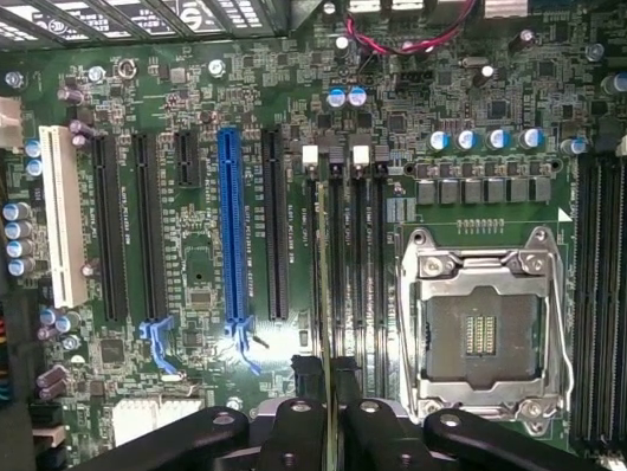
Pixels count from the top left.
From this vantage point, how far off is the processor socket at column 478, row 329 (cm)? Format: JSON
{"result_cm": 22.3}
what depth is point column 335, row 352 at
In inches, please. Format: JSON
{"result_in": 9.0}
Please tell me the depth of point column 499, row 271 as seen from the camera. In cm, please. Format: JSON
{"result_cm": 21.5}
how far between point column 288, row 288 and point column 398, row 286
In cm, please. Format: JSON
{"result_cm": 5.3}
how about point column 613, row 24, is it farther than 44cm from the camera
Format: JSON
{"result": false}
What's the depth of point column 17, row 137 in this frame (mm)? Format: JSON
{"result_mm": 221}
